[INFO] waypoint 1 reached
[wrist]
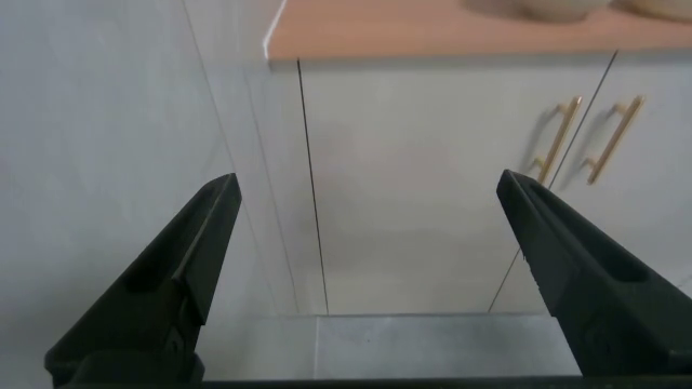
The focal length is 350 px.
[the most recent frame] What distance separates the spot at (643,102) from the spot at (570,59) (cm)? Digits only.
12.5

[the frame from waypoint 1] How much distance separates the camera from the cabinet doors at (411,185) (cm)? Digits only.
52.4

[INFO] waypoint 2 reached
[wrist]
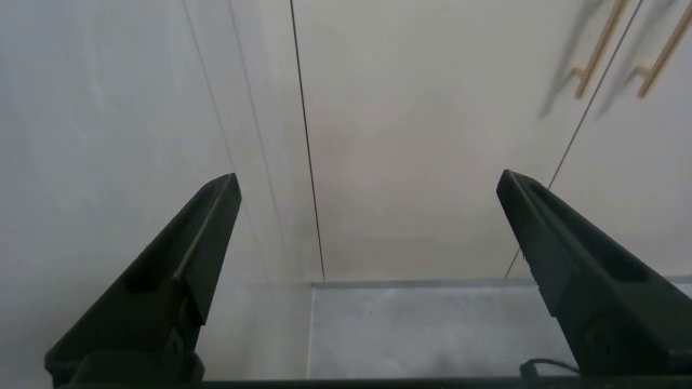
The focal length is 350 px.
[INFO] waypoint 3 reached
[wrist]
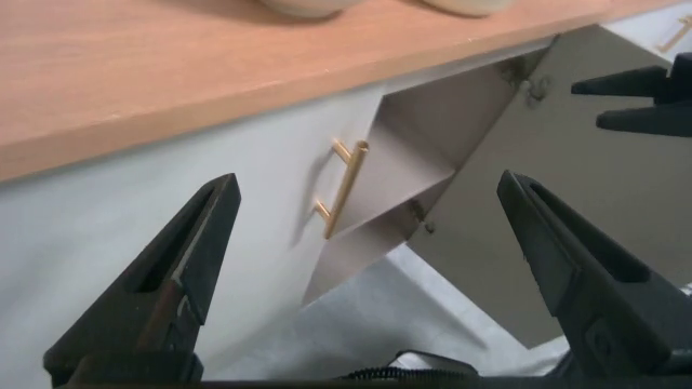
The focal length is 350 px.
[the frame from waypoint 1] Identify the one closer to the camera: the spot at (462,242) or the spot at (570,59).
spot at (570,59)

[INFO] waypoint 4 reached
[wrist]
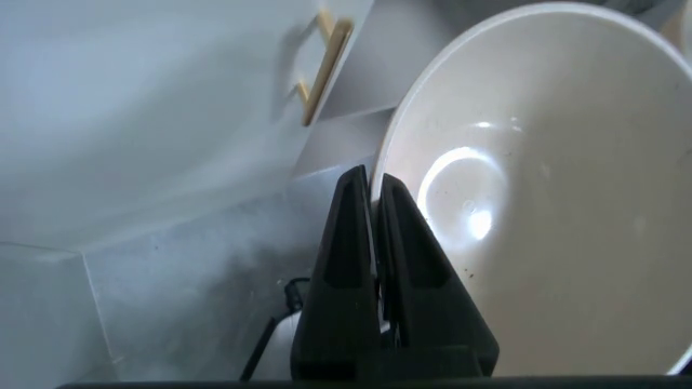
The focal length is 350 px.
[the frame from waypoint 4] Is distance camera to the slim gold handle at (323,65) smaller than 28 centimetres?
yes

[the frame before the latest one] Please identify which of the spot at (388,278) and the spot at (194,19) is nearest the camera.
spot at (194,19)

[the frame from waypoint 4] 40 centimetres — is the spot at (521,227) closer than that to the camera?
yes

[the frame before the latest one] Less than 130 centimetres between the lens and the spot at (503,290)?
yes

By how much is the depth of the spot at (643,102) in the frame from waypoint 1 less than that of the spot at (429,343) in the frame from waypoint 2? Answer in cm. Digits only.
31.7

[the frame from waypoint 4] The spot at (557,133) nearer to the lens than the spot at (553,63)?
no

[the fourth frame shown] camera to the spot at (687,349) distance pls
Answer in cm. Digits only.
14.0

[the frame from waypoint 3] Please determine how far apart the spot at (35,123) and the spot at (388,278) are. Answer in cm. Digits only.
94.2

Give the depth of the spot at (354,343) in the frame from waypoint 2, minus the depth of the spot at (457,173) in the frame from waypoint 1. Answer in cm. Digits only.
23.5

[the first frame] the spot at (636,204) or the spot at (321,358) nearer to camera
spot at (636,204)

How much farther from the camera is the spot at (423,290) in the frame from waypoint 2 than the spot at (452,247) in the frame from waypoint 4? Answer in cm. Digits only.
63.1

